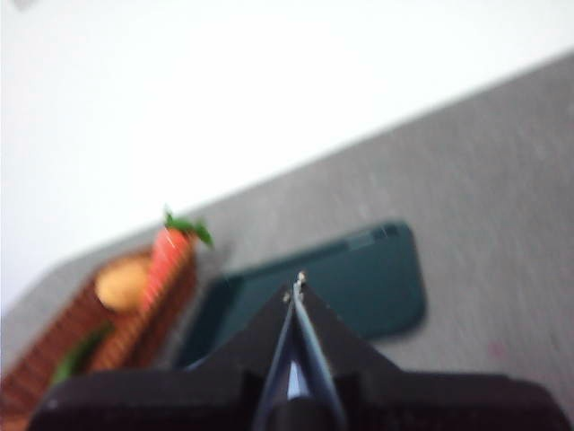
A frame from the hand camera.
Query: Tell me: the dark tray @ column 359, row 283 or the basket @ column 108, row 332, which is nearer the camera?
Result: the dark tray
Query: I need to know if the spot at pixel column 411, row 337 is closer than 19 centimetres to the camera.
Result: no
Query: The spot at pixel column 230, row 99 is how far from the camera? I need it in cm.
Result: 73.1 centimetres
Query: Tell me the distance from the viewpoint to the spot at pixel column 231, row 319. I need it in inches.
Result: 17.8 inches
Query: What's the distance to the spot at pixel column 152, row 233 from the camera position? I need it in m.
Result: 0.853 metres
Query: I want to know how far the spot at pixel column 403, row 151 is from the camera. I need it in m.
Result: 0.632 metres
